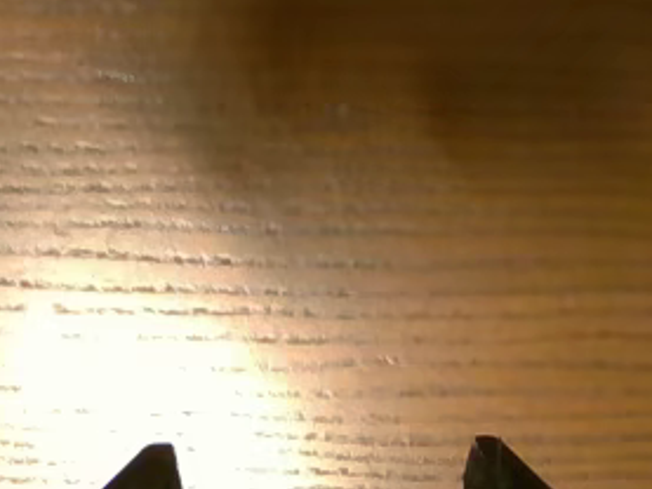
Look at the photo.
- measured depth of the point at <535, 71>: 136 millimeters
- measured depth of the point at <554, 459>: 159 millimeters
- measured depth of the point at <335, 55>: 133 millimeters
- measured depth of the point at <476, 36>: 134 millimeters
